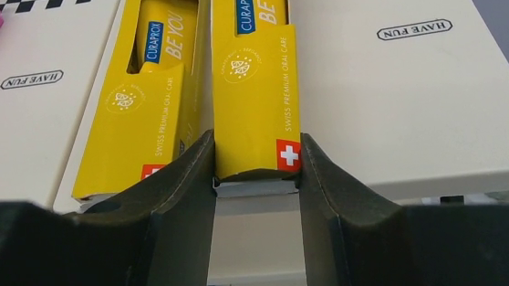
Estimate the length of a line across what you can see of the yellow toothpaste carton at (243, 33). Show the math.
Actual size ≈ 3.5 cm
Edge pixels: (211, 35), (294, 31)
Size in the image = sqrt((294 - 211)^2 + (35 - 31)^2) = 83 px
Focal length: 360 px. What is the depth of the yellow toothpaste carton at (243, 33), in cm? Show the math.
Distance from the camera = focal length * actual size / size in the image = 360 * 3.5 / 83 = 15.2 cm
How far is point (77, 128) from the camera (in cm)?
19.1
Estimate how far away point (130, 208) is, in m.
0.075
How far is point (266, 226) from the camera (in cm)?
34.8
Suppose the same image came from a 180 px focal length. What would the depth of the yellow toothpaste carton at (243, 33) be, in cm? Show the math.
Distance from the camera = focal length * actual size / size in the image = 180 * 3.5 / 83 = 7.6 cm
